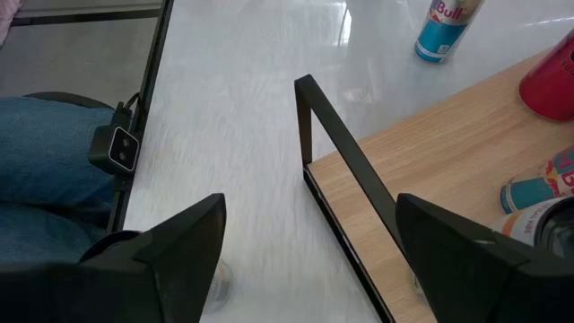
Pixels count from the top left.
vertically in the picture, does the long light-wood shelf board at (445,157) go down or up to reach the can at (443,25)?
A: up
B: down
A: up
To narrow the gripper's gap from the can at (443,25), is a move to the left or to the right needed?
A: left
B: right
B: right
If I jog the gripper right, will it be heading away from the long light-wood shelf board at (445,157)?
A: Yes
B: No
B: No
